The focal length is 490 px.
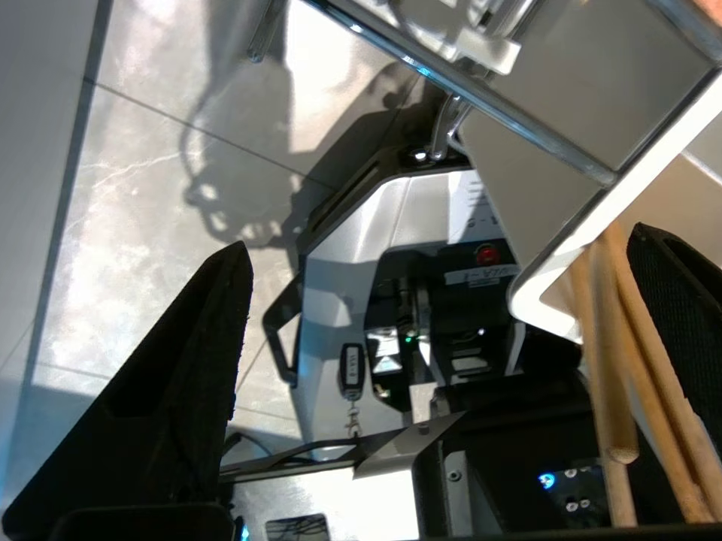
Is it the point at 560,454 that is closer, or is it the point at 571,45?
the point at 571,45

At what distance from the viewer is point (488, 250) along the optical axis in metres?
0.579

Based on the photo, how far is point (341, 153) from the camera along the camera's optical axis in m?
0.757

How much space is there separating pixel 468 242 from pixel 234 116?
15.46 inches

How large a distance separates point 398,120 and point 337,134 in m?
0.094

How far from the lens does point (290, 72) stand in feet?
2.247

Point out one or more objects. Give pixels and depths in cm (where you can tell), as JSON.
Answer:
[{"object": "chopsticks", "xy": [620, 376]}, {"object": "tiled floor", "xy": [150, 187], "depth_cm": 79.1}]

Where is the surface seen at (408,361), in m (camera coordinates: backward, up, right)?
(-0.773, -0.144, 0.074)

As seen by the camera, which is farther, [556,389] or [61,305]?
[61,305]

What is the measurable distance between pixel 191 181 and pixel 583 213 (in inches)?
28.44

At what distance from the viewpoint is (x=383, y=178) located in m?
0.526

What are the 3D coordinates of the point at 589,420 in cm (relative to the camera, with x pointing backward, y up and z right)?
(-43.2, -13.9, 21.0)

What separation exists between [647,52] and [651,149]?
4.6 cm

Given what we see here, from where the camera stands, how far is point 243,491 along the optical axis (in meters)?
0.422

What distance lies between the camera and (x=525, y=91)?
0.233 meters

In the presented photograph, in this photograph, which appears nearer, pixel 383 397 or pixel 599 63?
pixel 599 63

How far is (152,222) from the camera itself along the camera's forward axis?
0.831 metres

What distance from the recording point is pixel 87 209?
809 millimetres
